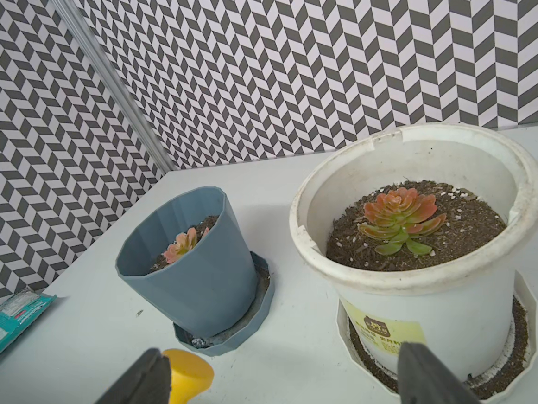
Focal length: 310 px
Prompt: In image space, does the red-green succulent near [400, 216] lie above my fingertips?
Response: yes

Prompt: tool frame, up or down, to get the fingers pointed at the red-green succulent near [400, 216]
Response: down

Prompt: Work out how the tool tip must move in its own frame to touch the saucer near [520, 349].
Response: right: 195mm; down: 127mm; forward: 96mm

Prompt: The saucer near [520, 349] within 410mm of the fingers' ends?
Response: yes

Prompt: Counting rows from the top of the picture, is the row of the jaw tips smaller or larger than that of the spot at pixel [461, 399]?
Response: smaller

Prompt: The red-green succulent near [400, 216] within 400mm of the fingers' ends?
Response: yes

